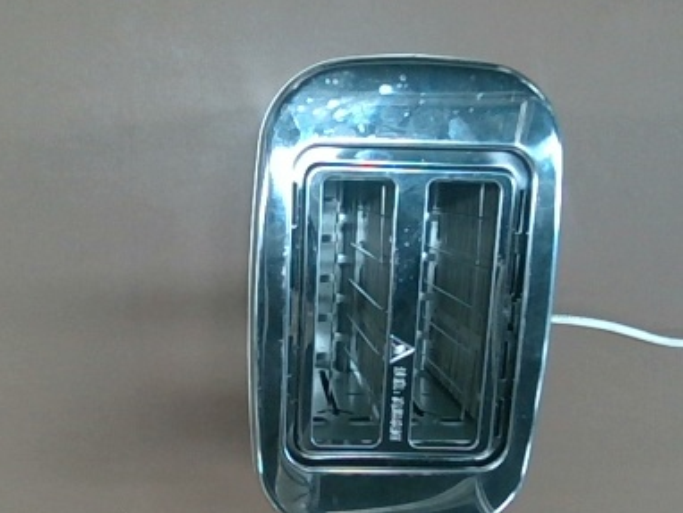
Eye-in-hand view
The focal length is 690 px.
**Question:** How much more distant than the spot at pixel (25, 4) is the spot at pixel (587, 242)? No need to be exact.
**Answer:** The gap is 7 centimetres.

**Question:** What distance separates the spot at pixel (521, 286) from the spot at pixel (372, 158)? No need to be exact.
**Answer:** Looks like 10 centimetres.

**Question:** What's the depth to the spot at pixel (521, 286)? No need to be exact.
**Answer:** That's 36 centimetres.

**Question:** please estimate depth for the spot at pixel (472, 429)
No need to be exact.
**Answer:** Roughly 38 centimetres.

**Question:** How far from the camera would you say the spot at pixel (372, 158) is? No need to be exact.
**Answer:** Estimated at 34 centimetres.

